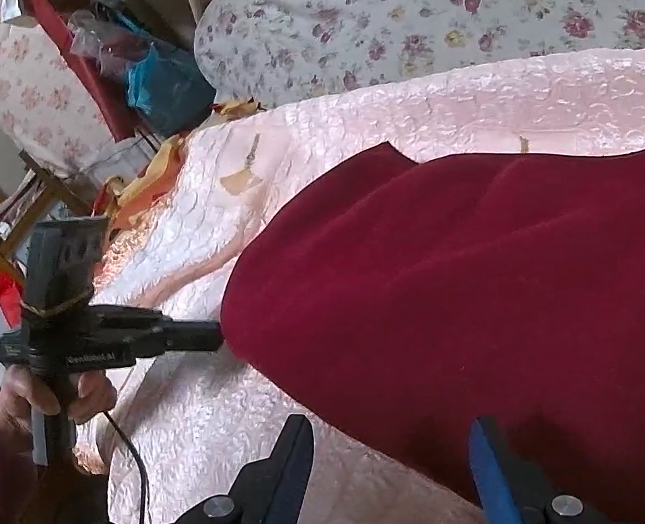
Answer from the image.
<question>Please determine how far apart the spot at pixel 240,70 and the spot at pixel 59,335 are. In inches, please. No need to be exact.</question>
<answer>~25 inches.</answer>
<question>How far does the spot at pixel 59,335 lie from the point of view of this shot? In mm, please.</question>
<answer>~242 millimeters.</answer>
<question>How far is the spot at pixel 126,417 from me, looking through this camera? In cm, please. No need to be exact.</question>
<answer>~37 centimeters.</answer>
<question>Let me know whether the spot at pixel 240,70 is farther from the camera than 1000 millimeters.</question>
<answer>Nope.</answer>
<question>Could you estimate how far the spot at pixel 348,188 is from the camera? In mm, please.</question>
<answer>~346 millimeters.</answer>
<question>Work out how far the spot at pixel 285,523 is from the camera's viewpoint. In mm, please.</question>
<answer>~80 millimeters.</answer>
